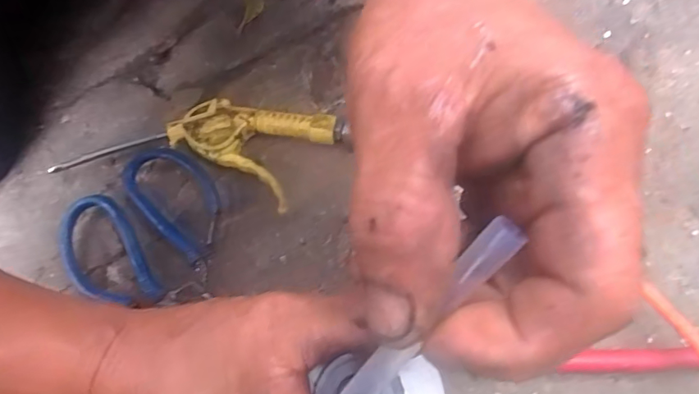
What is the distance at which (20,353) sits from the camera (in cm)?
17.2

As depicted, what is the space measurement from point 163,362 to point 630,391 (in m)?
0.305

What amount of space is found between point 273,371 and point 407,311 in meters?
0.069

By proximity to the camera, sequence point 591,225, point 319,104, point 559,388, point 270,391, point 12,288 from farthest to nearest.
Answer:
1. point 319,104
2. point 559,388
3. point 12,288
4. point 270,391
5. point 591,225

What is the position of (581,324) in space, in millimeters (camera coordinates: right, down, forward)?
(45, 25, 95)

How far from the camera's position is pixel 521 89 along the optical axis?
0.104 m

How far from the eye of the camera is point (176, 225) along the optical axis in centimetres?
36.3

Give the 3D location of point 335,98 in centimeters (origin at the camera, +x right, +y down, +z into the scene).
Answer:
(-1.1, -8.3, 41.1)

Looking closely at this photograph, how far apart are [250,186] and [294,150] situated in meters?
0.047

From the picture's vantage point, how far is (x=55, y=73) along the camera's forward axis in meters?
0.439

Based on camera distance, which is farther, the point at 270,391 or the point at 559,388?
the point at 559,388

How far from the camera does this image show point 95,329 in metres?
0.179

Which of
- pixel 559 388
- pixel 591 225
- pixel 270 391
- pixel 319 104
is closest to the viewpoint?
pixel 591 225

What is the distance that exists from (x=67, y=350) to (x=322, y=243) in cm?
20.0

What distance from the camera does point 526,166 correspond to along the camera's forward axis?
106mm

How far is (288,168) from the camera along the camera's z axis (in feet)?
1.258

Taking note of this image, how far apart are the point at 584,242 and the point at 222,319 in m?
0.122

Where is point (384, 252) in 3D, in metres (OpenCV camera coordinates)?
(0.008, 0.012, 0.109)

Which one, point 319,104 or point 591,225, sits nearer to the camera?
point 591,225

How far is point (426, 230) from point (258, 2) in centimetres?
41.0

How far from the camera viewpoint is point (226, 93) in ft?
1.378

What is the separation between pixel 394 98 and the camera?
11.1 cm

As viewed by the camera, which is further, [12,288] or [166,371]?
[12,288]
